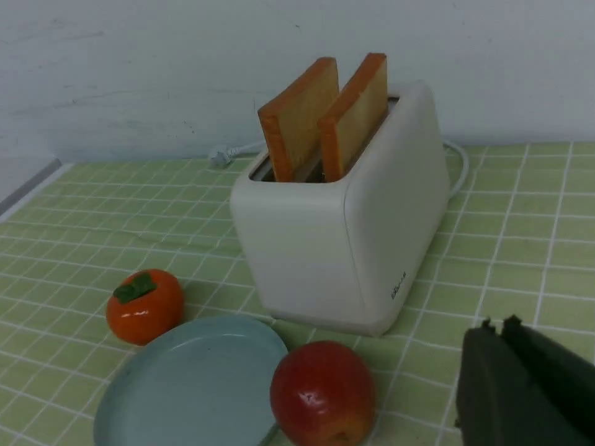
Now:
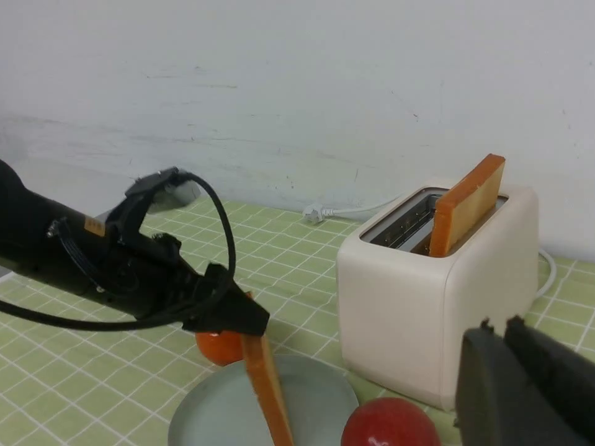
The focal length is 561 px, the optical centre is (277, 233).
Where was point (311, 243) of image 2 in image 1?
[222, 188]
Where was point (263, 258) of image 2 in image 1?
[175, 216]
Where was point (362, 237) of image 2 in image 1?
[252, 176]
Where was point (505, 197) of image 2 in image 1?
[396, 98]
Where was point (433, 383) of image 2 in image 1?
[359, 313]
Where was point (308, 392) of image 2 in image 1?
[237, 350]
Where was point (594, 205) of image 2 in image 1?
[494, 86]
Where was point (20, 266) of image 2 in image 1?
moved
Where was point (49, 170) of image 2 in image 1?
out of view
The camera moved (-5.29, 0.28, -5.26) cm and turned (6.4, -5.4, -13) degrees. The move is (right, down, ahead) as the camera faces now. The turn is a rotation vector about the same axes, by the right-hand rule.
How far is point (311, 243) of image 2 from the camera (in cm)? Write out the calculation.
Same point in image 1: (222, 188)
Lens distortion: small
With the camera's turn undone = (222, 188) rotated by (-6.4, 5.4, 13) degrees = (279, 245)
Shift in x = 279 - 311 = -32 px
Pixels from centre = 279 - 277 = 2 px
Depth = (focal length * move right - pixels from centre * move ahead) / shift = (561 * (-5.29) - 2 * (-5.26)) / (-32) = (-2967.69 - (-10.52)) / (-32) = -2957.17 / (-32) = 92.4 cm
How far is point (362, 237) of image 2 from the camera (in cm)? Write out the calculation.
Same point in image 1: (252, 176)
Lens distortion: small
With the camera's turn undone = (252, 176) rotated by (-6.4, 5.4, 13) degrees = (311, 240)
Shift in x = 311 - 362 = -51 px
Pixels from centre = 311 - 277 = 34 px
Depth = (focal length * move right - pixels from centre * move ahead) / shift = (561 * (-5.29) - 34 * (-5.26)) / (-51) = (-2967.69 - (-178.84)) / (-51) = -2788.85 / (-51) = 54.7 cm
